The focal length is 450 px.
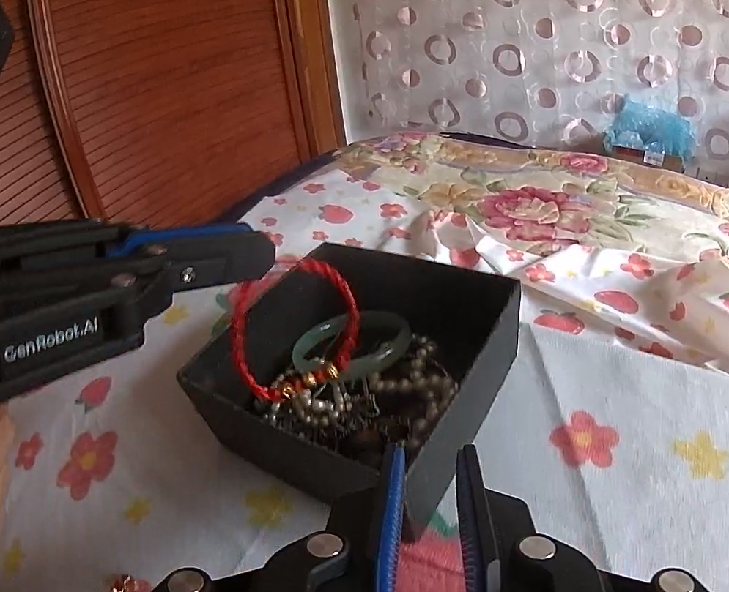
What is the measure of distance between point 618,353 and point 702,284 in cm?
51.2

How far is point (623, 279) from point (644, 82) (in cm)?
132.0

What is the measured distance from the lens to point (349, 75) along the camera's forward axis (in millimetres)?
2143

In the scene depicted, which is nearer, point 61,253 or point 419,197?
point 61,253

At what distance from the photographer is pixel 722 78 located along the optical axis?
121.6cm

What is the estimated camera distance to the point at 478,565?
71 millimetres

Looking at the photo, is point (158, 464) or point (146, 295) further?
point (158, 464)

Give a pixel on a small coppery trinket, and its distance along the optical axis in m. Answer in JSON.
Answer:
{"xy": [129, 587], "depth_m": 0.167}

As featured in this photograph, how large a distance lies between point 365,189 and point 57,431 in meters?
0.946

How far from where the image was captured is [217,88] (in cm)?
101.8

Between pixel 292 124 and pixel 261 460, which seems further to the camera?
pixel 292 124

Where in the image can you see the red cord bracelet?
(239, 331)

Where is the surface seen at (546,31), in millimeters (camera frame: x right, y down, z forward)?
(703, -1138, 1541)

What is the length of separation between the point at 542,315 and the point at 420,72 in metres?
1.692

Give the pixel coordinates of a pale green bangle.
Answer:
(393, 331)

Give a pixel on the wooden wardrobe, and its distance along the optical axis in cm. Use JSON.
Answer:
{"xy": [154, 39], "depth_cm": 81.7}

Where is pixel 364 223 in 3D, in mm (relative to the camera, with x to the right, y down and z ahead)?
(-2, -160, 993)

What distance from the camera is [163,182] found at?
3.142 feet

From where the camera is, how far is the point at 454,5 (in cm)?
167.3

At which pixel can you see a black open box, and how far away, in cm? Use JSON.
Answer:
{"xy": [477, 361], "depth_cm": 17.7}

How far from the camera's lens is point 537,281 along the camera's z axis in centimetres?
72.5

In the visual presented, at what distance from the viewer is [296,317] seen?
27.0cm
